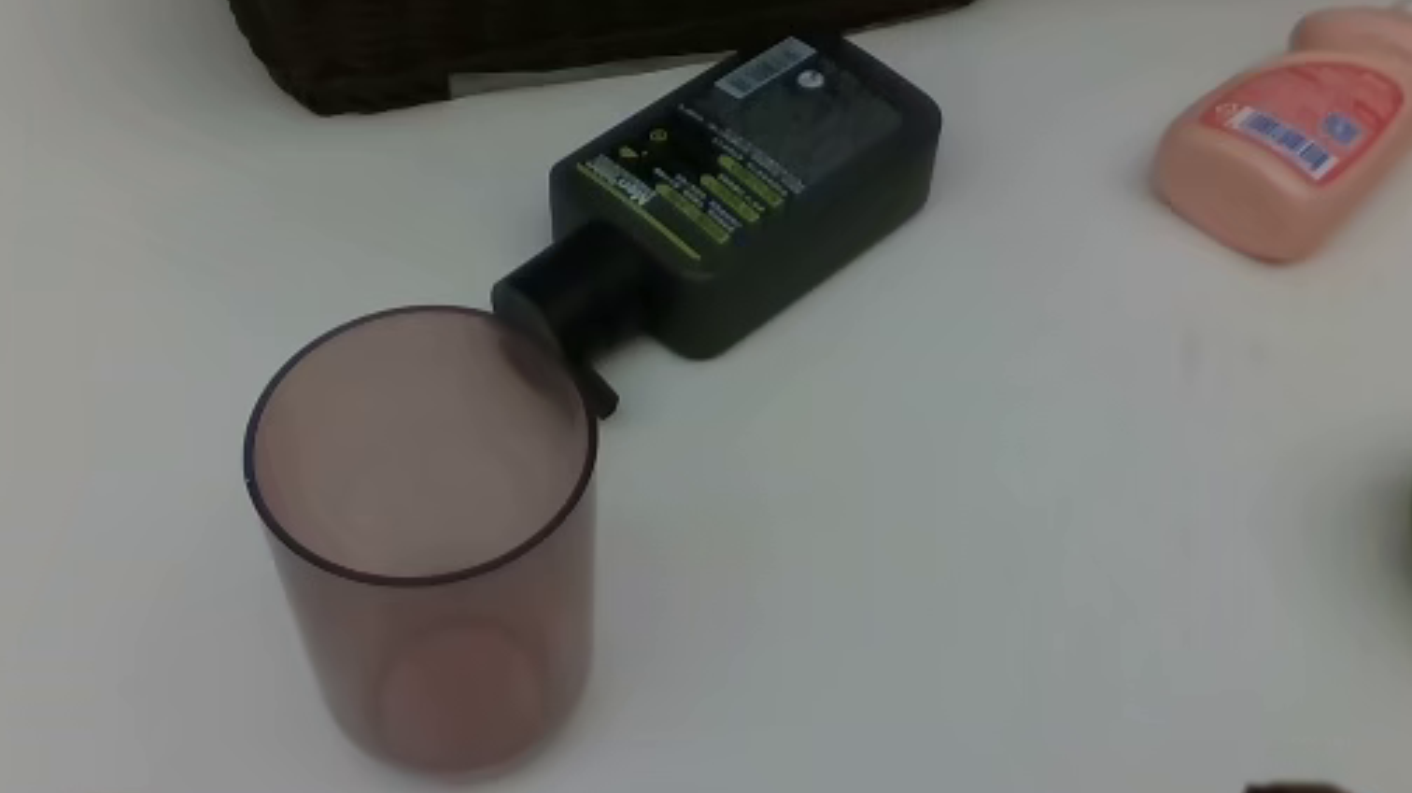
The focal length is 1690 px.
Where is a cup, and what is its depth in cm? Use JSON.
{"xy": [424, 536], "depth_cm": 39.1}
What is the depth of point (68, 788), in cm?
39.2
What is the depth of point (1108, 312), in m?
0.487
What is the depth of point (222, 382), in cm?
46.8
